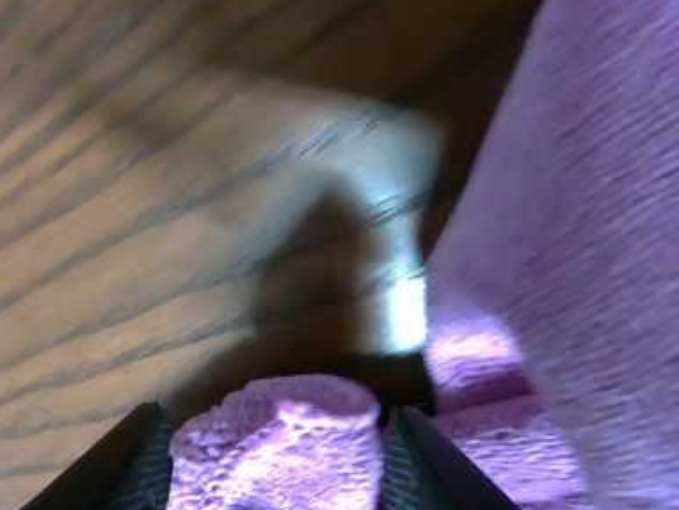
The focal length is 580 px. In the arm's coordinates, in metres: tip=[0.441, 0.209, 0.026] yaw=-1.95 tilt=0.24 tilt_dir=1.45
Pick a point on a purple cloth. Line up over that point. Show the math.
Purple cloth: at (642, 253)
Where the gripper would land: (292, 391)
Gap right in the picture ≈ 0.043 m
Gap up in the picture ≈ 0.044 m
Picture right, in the arm's axes = (cos(yaw), sin(yaw)) = (cos(-1.95), sin(-1.95)) = (-0.370, -0.929)
Picture up, in the arm's axes = (-sin(yaw), cos(yaw)) = (0.929, -0.370)
Move = gap right × picture right + gap up × picture up = 0.043 × (-0.370, -0.929) + 0.044 × (0.929, -0.370) = (0.025, -0.056) m
New position = tip + move = (0.441, 0.209) + (0.025, -0.056) = (0.466, 0.153) m
Distance to move = √(0.025² + (-0.056)²) = 0.061 m
Lined up to begin with (within 0.02 m)? 0.061 ≥ 0.02, so no
